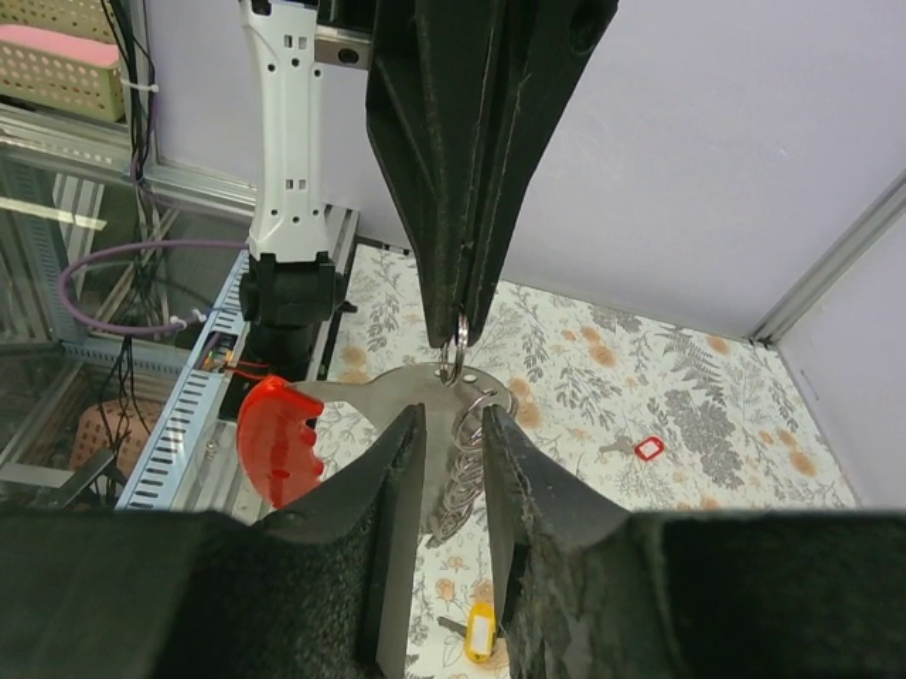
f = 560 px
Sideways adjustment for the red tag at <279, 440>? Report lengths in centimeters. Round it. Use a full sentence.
The TCP must translate sideways to align with the red tag at <279, 440>, by 6 centimetres to the left.
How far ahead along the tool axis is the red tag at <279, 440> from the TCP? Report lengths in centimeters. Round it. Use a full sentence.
The approach depth from the fingertips to the red tag at <279, 440> is about 1 centimetre.
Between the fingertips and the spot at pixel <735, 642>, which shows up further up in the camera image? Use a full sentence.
The fingertips are further up in the camera image.
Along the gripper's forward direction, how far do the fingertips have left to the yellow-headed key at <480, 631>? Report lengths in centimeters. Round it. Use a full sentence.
The forward distance from the fingertips along the gripper's axis to the yellow-headed key at <480, 631> is 3 centimetres.
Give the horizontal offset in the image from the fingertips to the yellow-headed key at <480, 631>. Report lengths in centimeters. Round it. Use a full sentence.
Measured sideways from the fingers, the position of the yellow-headed key at <480, 631> is 2 centimetres to the right.
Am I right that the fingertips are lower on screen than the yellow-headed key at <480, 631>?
No.
